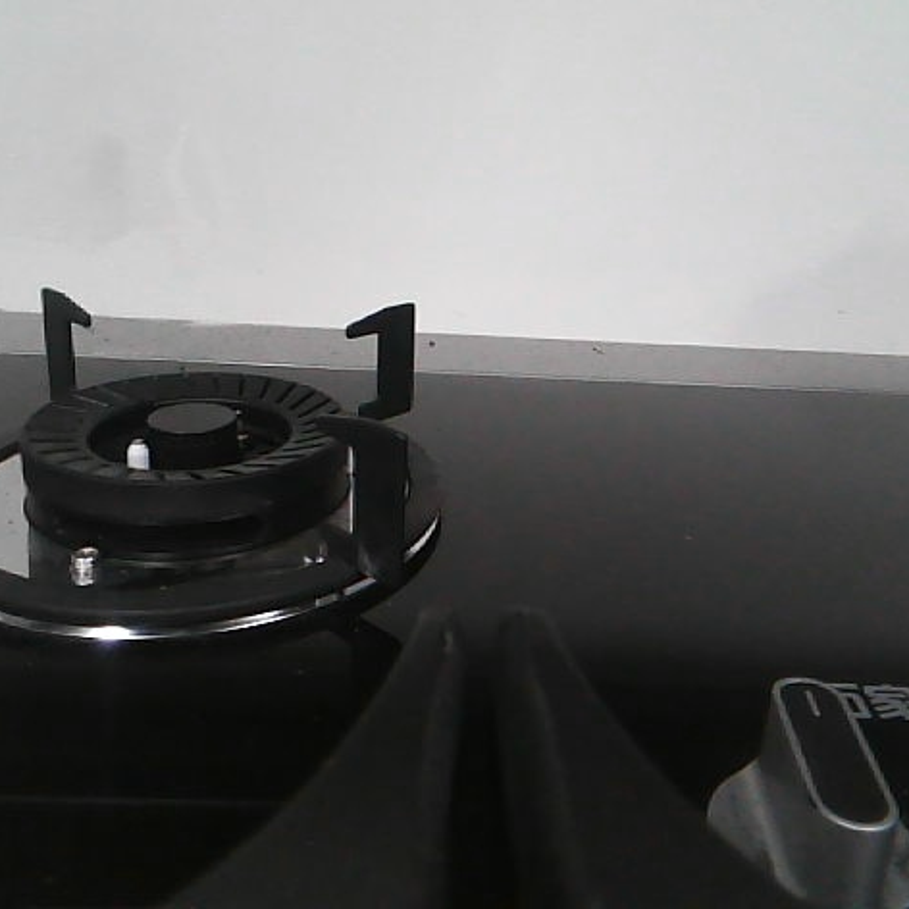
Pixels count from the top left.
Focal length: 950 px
Question: How far to the side of the end effector does the empty burner at x=178, y=482 lie? In mm, please. Roughly is fine. Say it as you would aloud.
Answer: left: ninety-two millimetres

Question: Would the empty burner at x=178, y=482 remain out ahead of the end effector after it moves 100 millimetres forward?
Answer: yes

